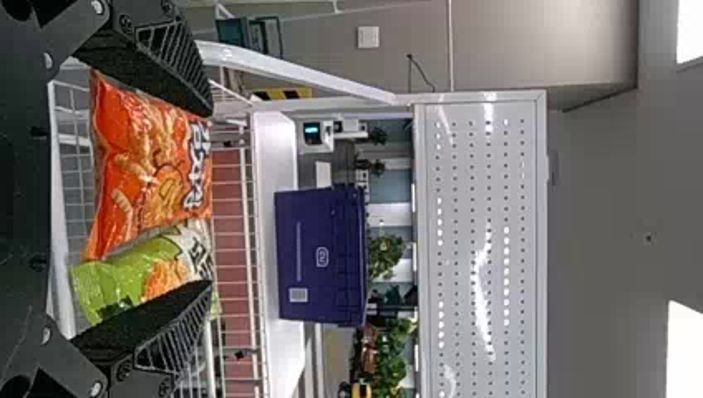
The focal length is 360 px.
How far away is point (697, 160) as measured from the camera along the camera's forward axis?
1678 millimetres

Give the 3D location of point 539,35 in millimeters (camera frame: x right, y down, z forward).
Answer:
(1080, -931, 2045)

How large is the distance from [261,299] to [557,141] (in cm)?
275.0

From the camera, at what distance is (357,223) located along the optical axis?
4.304 feet

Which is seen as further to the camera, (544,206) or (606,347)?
(606,347)

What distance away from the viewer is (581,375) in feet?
8.701

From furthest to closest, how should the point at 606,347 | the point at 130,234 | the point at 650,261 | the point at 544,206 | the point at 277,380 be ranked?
the point at 606,347 → the point at 650,261 → the point at 277,380 → the point at 544,206 → the point at 130,234

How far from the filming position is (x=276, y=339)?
133.3 centimetres

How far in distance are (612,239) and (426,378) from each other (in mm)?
2300

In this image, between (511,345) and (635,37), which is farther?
(635,37)

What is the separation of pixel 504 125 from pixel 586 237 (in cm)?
254.0

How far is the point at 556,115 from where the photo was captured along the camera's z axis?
2.889 m

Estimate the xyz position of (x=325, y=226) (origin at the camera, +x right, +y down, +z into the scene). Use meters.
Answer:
(-0.096, 0.107, 1.334)

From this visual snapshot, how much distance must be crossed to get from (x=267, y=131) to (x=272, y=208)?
0.285 meters

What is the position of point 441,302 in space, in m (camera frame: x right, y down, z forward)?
(0.142, 0.166, 0.566)

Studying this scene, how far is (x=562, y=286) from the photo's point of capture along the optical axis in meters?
2.888

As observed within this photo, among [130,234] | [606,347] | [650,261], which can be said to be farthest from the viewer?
[606,347]

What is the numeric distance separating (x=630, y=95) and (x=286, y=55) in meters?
2.067

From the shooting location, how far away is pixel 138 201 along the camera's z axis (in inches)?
10.89

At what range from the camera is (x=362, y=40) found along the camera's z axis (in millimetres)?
2149

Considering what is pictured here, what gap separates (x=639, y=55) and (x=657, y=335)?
61.20 inches

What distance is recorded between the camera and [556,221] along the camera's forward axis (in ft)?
9.797

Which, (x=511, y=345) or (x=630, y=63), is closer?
(x=511, y=345)
